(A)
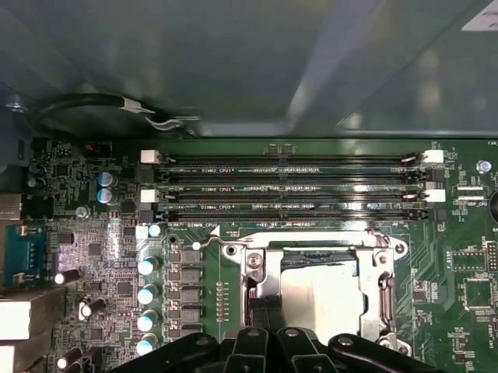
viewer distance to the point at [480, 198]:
6.9 in.
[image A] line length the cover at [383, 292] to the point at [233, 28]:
5.9 in.
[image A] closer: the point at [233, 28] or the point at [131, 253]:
The point at [233, 28].
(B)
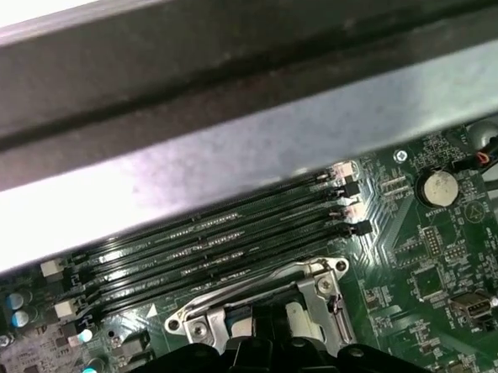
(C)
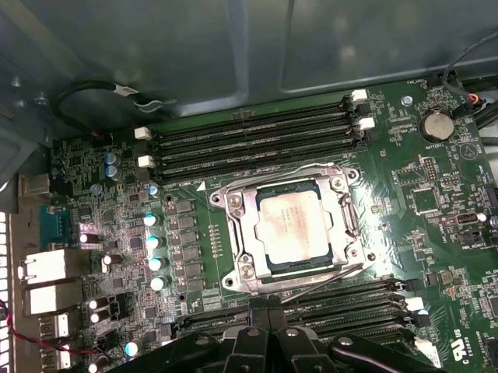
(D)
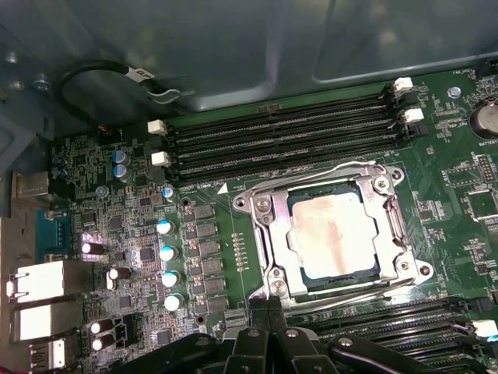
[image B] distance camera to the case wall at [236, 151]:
1.2 in.
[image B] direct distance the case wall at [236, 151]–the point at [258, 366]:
3.1 in.
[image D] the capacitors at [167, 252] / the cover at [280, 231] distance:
2.5 in.
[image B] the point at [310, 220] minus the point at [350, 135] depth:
5.8 in.
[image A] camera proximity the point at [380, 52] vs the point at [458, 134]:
The point at [380, 52].
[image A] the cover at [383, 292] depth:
6.5 in.
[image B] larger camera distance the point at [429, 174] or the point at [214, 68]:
The point at [429, 174].
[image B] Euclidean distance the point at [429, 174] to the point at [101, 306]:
7.4 in.
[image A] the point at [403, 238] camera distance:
6.8 in.
